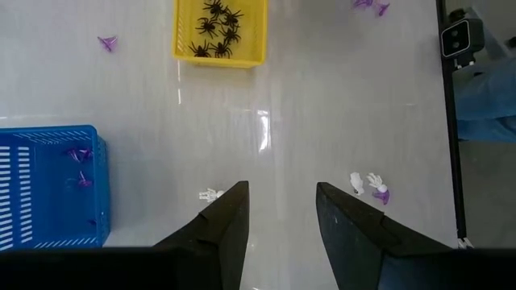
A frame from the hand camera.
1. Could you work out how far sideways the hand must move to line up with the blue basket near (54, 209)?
0.276 m to the left
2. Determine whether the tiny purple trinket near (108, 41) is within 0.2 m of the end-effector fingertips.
no
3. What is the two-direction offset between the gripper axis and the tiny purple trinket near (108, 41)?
0.218 m to the left / 0.071 m up
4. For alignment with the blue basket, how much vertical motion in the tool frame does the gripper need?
0.134 m down
